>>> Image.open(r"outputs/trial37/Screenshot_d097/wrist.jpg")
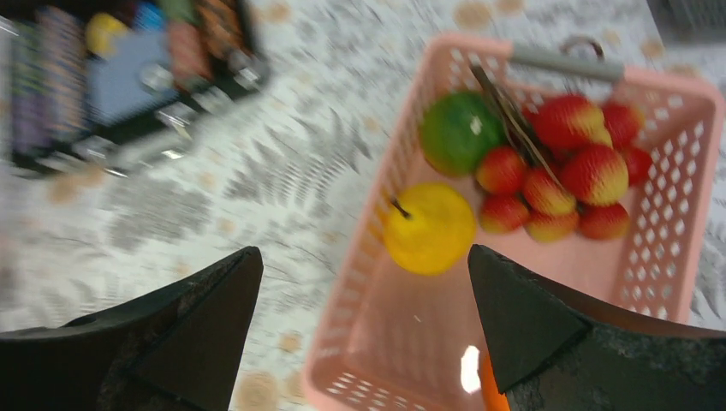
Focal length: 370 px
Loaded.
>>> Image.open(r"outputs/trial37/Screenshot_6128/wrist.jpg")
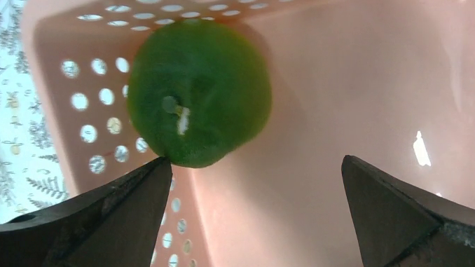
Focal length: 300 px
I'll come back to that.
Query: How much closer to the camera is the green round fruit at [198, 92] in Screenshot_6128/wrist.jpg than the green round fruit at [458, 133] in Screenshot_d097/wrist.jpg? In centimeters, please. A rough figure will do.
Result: 17 cm
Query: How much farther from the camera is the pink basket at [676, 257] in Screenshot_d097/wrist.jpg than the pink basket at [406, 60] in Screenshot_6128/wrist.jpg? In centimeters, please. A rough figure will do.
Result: 8 cm
